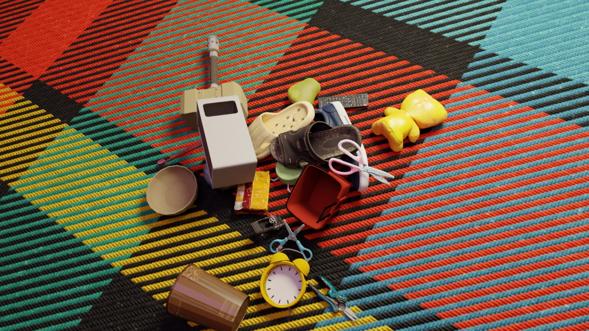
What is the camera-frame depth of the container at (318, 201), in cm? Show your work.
Edge pixels: (331, 172), (302, 223)
Physical span across the line of sight: about 14.5 cm
Span in the image = sqrt((331 - 302)^2 + (223 - 172)^2) = 59 px
Focal length: about 420 px
Depth = focal length * physical span / span in the image = 420 * 14.5 / 59 = 103.2 cm
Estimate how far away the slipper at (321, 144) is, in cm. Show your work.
Edge pixels: (274, 158), (358, 130)
Physical span across the line of sight: about 23.4 cm
Span in the image = sqrt((358 - 274)^2 + (158 - 130)^2) = 89 px
Depth = focal length * physical span / span in the image = 420 * 23.4 / 89 = 110.4 cm
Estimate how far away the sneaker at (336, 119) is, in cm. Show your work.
Edge pixels: (324, 105), (367, 189)
Physical span across the line of sight: about 26.3 cm
Span in the image = sqrt((367 - 324)^2 + (189 - 105)^2) = 94 px
Depth = focal length * physical span / span in the image = 420 * 26.3 / 94 = 117.5 cm
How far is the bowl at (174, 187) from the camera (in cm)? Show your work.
Edge pixels: (146, 191), (197, 191)
Physical span across the line of sight: about 14.9 cm
Span in the image = 197 - 146 = 51 px
Depth = focal length * physical span / span in the image = 420 * 14.9 / 51 = 122.7 cm
